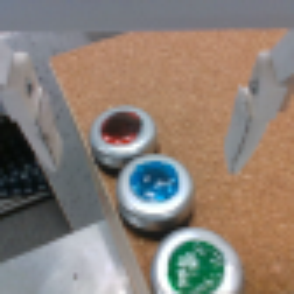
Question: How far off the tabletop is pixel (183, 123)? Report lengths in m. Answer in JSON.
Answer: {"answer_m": 0.000}

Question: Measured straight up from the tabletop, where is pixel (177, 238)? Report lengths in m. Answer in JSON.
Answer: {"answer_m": 0.031}

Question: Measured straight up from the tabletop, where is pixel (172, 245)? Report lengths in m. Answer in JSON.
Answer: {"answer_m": 0.032}

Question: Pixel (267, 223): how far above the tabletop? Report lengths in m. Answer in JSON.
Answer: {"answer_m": 0.000}

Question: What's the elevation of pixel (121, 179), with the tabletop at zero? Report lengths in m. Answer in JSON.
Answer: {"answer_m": 0.039}

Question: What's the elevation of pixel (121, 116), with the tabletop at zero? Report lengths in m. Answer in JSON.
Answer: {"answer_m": 0.041}

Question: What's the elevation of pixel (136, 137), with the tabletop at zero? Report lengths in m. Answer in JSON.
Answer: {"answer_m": 0.038}

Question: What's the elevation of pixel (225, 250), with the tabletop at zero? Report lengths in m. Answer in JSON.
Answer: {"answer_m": 0.031}

